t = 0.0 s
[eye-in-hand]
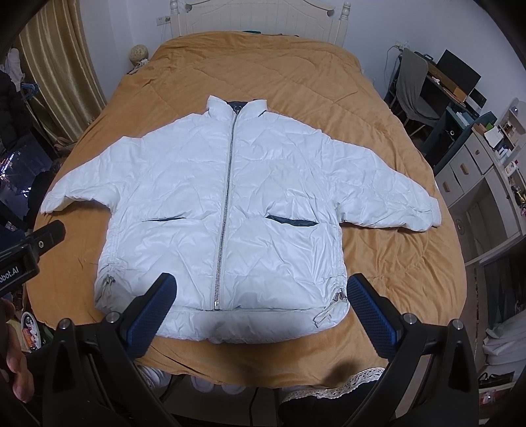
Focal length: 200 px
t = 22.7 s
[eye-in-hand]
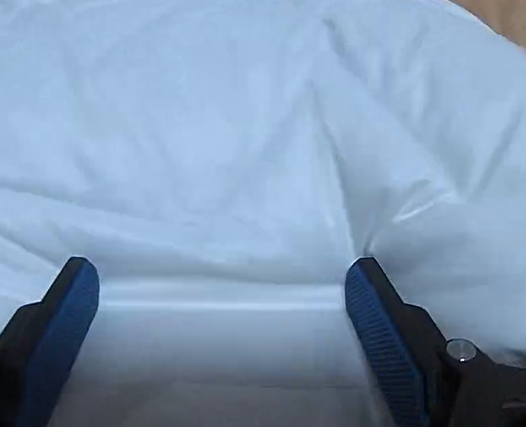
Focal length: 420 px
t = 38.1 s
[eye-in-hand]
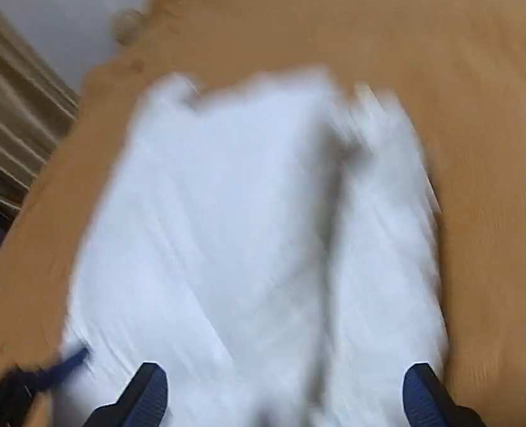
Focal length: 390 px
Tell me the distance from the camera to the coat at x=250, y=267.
200 mm
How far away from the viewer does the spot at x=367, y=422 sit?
145 mm
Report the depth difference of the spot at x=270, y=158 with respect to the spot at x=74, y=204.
-422 mm
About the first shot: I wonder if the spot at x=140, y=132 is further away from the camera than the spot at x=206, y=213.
yep
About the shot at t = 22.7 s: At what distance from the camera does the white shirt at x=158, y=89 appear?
150 mm
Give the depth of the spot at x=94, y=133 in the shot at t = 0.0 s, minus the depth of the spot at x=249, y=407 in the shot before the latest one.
517 mm
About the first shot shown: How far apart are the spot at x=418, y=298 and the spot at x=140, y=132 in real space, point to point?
1007 mm
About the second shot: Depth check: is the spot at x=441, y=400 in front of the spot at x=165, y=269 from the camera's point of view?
yep
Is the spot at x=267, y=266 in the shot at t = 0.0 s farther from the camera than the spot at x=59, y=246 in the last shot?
nope
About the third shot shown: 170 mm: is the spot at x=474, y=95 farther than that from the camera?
yep
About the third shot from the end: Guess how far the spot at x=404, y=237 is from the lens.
417 mm
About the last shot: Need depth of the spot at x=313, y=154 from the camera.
231 mm
